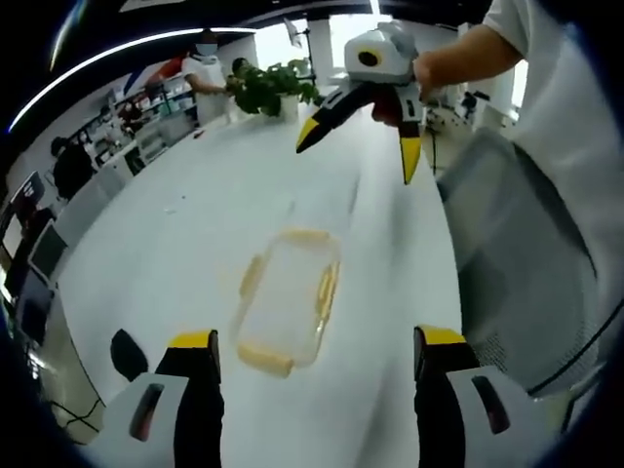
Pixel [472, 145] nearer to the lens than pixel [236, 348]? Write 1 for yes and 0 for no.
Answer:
0
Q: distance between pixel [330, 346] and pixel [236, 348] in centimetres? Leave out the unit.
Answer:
11.1
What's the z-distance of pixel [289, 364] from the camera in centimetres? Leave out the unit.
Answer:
19.3
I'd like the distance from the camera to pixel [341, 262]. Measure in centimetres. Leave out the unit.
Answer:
28.1
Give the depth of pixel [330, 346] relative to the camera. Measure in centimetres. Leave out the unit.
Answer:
20.5
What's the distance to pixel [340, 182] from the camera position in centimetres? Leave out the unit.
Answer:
41.3
